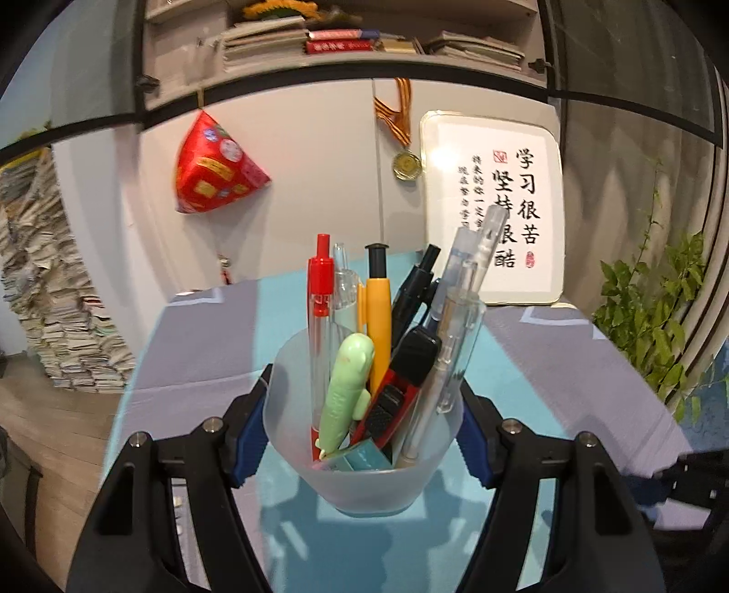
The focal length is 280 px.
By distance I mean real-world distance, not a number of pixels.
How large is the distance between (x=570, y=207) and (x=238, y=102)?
3.053ft

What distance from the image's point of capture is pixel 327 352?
99 millimetres

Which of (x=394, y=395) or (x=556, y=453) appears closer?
(x=556, y=453)

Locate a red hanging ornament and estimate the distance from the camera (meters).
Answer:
(213, 168), 0.368 meters

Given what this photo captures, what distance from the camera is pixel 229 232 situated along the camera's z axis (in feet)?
1.819

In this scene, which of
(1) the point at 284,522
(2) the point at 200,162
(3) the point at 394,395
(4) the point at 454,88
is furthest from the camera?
(4) the point at 454,88

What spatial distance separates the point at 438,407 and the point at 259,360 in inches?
9.00

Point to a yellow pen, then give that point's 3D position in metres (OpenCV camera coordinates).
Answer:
(377,314), at (0.004, 0.006, 0.098)

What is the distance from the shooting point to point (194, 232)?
0.532 meters

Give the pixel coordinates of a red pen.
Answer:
(320,292)

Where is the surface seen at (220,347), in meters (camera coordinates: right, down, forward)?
(-0.169, 0.057, 0.289)

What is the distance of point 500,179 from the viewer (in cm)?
29.0

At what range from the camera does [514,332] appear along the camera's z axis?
281 mm

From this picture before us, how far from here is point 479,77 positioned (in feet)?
1.530

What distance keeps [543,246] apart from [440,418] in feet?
0.996

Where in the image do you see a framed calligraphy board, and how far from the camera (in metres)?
(519,198), 0.291 metres

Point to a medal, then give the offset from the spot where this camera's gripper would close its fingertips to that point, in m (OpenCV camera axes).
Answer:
(407,164), offset (0.086, -0.316, 0.411)

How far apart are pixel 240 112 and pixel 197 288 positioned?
1.400 feet

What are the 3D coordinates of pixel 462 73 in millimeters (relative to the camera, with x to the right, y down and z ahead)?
(218, -512, 459)

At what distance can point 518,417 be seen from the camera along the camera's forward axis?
0.650 feet

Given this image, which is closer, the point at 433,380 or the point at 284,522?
the point at 433,380

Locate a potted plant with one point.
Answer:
(656, 319)

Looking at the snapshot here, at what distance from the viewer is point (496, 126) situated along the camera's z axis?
27.7cm
